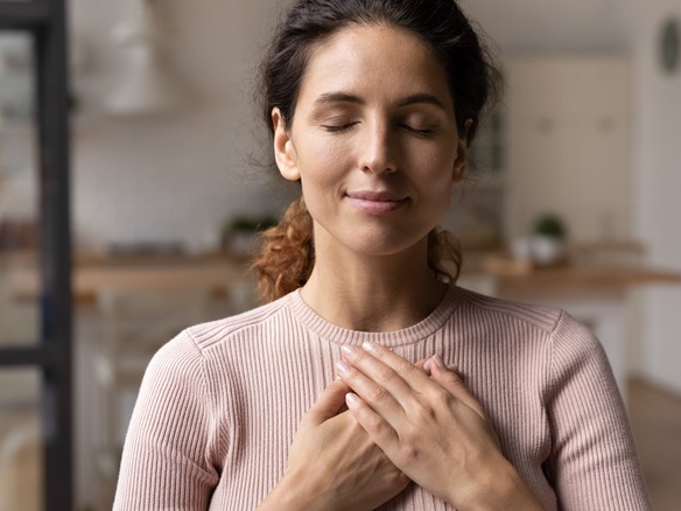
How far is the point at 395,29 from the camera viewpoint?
92cm

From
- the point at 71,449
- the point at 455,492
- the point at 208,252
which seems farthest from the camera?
the point at 208,252

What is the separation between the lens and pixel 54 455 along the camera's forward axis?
2254 millimetres

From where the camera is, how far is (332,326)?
1.00m

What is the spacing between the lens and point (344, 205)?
0.92 meters

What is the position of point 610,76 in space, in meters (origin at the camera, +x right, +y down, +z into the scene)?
(1.81, -1.20, 7.32)

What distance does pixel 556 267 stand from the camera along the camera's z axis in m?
4.71

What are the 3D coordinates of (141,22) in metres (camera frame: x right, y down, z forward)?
(-1.21, -1.42, 6.73)

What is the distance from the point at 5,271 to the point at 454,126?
158 centimetres

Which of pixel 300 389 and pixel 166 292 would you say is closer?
pixel 300 389

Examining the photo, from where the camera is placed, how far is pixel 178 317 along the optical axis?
472cm

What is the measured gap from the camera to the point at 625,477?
3.12ft

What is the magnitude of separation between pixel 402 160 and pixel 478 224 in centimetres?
652

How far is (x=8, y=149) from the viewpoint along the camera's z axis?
231 centimetres

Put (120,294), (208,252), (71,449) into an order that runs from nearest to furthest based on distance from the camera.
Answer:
(71,449) < (120,294) < (208,252)

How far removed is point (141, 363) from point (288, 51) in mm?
3753

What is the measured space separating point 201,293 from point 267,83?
3.72m

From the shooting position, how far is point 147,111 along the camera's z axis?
6996mm

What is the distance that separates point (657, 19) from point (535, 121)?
3.28 ft

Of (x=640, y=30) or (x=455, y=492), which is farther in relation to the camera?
(x=640, y=30)

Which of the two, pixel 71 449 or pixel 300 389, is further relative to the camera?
pixel 71 449

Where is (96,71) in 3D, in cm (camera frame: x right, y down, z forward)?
(-160, -120, 725)

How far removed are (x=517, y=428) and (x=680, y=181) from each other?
6.07 meters
